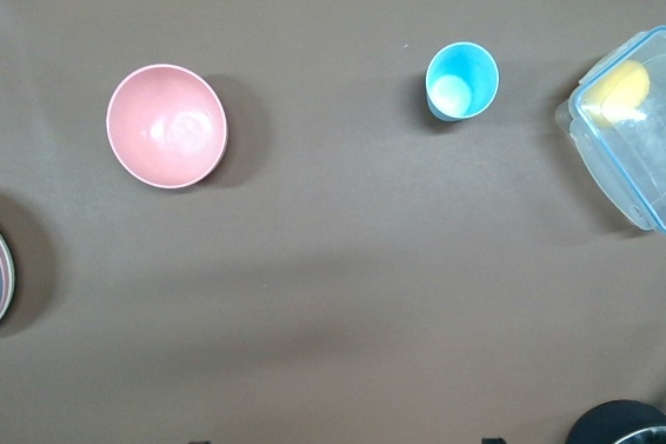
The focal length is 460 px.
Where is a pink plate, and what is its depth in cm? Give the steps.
Pixel: (166, 116)
Edges: (125, 168), (208, 84)
Apparent span = sqrt((208 - 125)**2 + (168 - 84)**2) = 118 px
Actual span ~ 13.8 cm
Distance from the camera = focal length * actual span / apparent span = 460 * 13.8 / 118 = 53.8 cm
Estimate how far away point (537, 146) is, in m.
0.576
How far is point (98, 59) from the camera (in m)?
0.561
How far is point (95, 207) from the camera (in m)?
0.588
